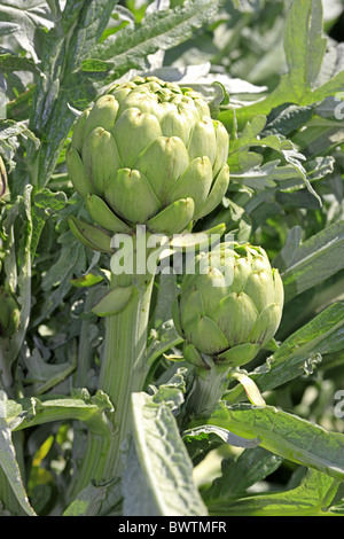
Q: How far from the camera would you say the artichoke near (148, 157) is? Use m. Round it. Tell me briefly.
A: The distance between the lens and the artichoke near (148, 157) is 0.66 m.
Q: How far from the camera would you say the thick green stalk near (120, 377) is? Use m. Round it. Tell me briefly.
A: The distance between the lens and the thick green stalk near (120, 377) is 0.73 m.
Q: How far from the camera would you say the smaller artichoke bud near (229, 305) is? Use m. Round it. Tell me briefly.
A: The distance between the lens and the smaller artichoke bud near (229, 305) is 0.68 m.
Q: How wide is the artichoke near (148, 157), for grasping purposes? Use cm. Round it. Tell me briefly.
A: The artichoke near (148, 157) has a width of 10 cm.
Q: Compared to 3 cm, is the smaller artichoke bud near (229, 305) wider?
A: yes
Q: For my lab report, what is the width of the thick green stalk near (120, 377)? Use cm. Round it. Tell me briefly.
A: The real-world width of the thick green stalk near (120, 377) is close to 3 cm.
